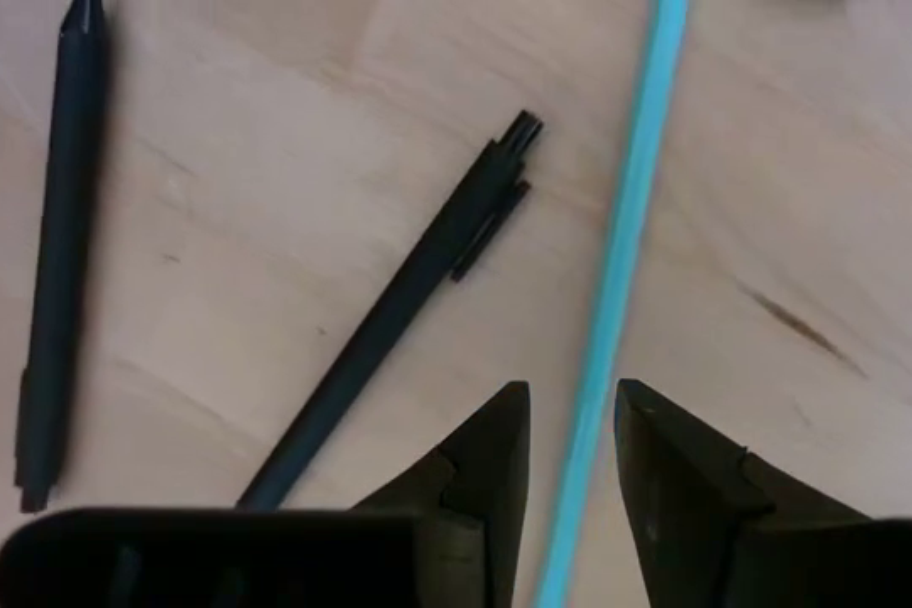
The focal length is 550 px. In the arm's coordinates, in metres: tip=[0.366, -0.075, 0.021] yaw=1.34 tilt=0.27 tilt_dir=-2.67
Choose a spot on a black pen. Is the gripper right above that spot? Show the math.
Black pen: pixel (78, 107)
Spot straight below the gripper: (586, 369)
Error right in the image ≈ -0.130 m
Error up in the image ≈ 0.067 m
Image right, in the arm's axes = (cos(yaw), sin(yaw)) = (cos(1.34), sin(1.34)) = (0.229, 0.973)
Image up, in the arm's axes = (-sin(yaw), cos(yaw)) = (-0.973, 0.229)
Move = error right * image right + error up * image up = -0.130 * (0.229, 0.973) + 0.067 * (-0.973, 0.229) = (-0.095, -0.111) m
New position = tip + move = (0.366, -0.075) + (-0.095, -0.111) = (0.271, -0.186) m
Length of the move = sqrt((-0.095)^2 + (-0.111)^2) = 0.146 m
Lined up (within 0.02 m)? 0.146 >= 0.02, so no
